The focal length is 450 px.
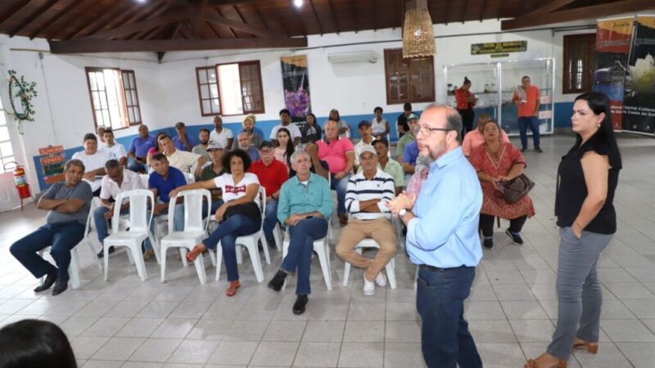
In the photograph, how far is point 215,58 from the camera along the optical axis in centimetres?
1163

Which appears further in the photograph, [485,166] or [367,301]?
[485,166]

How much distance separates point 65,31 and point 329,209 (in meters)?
7.18

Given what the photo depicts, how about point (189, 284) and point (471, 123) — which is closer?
point (189, 284)

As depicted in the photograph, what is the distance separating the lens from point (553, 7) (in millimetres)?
8711

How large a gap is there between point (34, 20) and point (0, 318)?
5.80m

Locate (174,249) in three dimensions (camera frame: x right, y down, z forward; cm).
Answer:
(-161, 69, 469)

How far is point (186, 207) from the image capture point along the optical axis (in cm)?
407

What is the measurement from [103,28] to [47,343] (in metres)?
9.24

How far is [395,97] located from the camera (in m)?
11.0

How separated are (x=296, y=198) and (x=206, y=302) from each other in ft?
3.50

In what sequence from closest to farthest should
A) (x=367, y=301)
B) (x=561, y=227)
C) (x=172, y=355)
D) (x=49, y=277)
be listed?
1. (x=561, y=227)
2. (x=172, y=355)
3. (x=367, y=301)
4. (x=49, y=277)

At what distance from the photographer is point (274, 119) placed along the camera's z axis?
38.1 feet

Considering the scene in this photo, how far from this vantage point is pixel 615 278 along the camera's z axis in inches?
129

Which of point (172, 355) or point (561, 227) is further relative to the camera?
point (172, 355)

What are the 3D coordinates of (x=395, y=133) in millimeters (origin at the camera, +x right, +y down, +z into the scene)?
(1744, -1285, 11375)

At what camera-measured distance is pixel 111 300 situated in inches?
142

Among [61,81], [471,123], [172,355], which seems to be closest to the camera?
[172,355]

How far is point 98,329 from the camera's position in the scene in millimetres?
3150

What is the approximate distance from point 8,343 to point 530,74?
1158cm

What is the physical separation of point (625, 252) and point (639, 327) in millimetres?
1330

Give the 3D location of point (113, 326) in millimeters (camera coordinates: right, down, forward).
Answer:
(-1521, 1015, 3168)

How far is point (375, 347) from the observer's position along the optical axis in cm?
263
